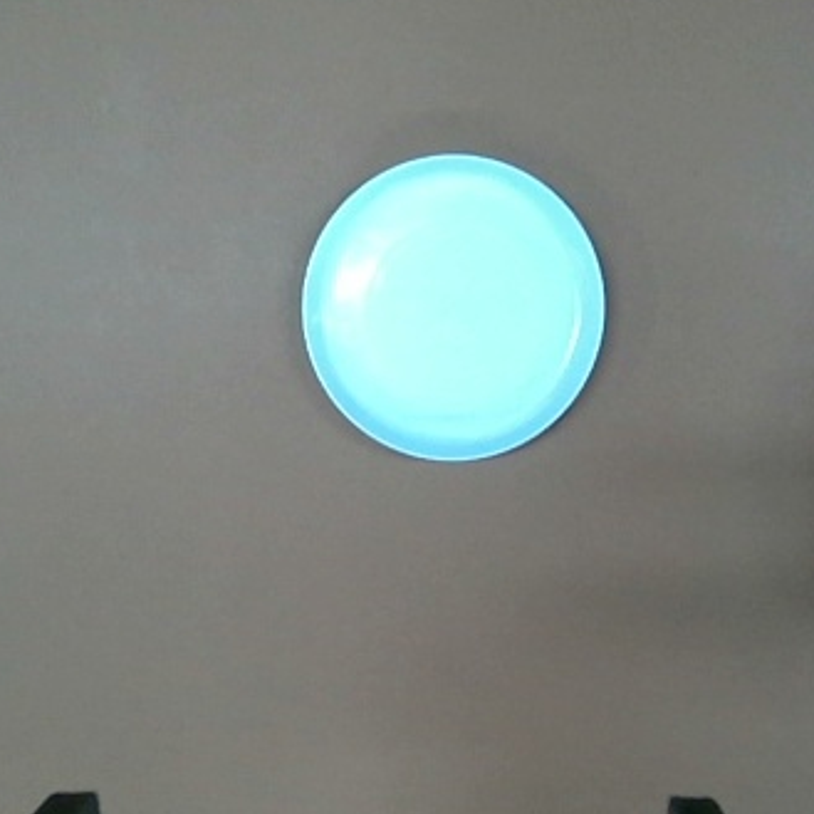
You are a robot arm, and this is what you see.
Question: What's the depth of the light blue plate in this frame? Roughly is fine.
Answer: 24 inches.

Question: For a two-finger grasp, how wide is the light blue plate? Roughly is fine.
Answer: 7 inches.

